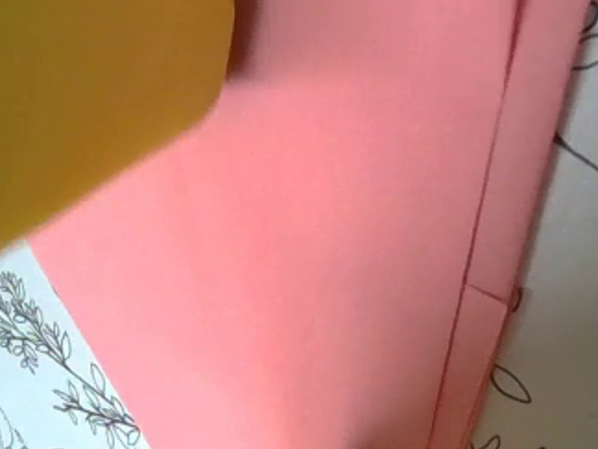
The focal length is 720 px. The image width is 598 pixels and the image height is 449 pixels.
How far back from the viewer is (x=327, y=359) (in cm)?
8.6

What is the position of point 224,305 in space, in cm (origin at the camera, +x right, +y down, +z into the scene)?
(-1.0, 1.1, 9.4)

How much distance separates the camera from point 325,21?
73mm

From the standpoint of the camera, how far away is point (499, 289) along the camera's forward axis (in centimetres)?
7.2

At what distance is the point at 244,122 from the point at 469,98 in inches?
1.08

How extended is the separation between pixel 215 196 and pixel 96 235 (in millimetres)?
25

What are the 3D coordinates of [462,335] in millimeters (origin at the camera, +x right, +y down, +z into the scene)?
(17, 12, 76)

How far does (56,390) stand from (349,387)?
64 millimetres

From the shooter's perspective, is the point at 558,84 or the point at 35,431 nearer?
the point at 558,84

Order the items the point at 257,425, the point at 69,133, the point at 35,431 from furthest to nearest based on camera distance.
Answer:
the point at 35,431 > the point at 257,425 > the point at 69,133

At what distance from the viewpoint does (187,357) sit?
0.102 meters

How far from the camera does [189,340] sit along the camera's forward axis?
10.1 centimetres

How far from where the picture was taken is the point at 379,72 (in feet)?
0.235

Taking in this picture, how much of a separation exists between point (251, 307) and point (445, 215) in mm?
30

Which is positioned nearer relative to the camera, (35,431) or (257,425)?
(257,425)

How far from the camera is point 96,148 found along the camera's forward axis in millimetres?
63

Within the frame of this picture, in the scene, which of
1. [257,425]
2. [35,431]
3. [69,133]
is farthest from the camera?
[35,431]

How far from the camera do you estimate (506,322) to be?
7.3 cm

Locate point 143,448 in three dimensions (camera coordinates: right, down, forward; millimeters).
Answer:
(-25, 36, 117)

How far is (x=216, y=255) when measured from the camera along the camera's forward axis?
93 mm

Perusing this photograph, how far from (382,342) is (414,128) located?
25 mm

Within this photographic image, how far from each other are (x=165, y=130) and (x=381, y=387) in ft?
0.124

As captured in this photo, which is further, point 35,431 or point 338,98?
point 35,431
